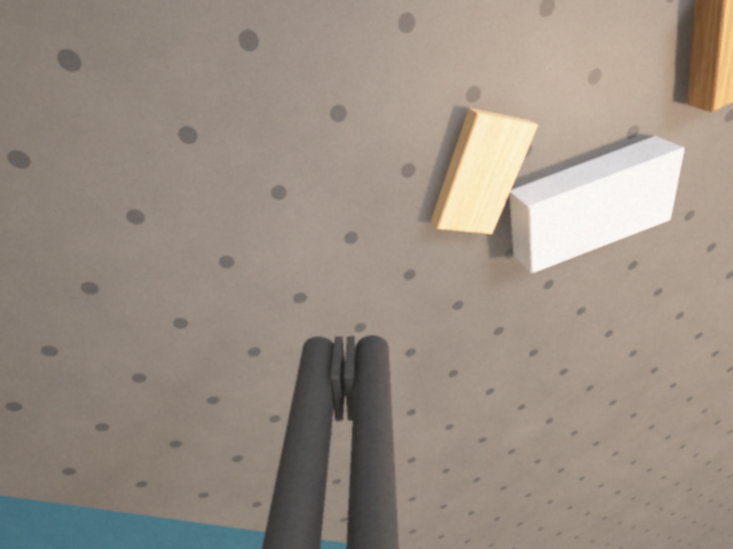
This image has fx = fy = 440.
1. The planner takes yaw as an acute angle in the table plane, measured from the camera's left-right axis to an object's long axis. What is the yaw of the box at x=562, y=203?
15 degrees
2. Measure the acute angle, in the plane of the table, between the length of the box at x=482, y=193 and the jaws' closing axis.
74 degrees
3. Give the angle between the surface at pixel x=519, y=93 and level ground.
0 degrees
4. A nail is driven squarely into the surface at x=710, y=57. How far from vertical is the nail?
90 degrees
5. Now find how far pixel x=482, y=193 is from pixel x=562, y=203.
4.5 centimeters
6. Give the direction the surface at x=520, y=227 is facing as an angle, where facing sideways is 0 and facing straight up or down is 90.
0 degrees
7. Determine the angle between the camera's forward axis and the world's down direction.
38 degrees
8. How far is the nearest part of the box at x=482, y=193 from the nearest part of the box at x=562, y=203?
0.6 centimeters
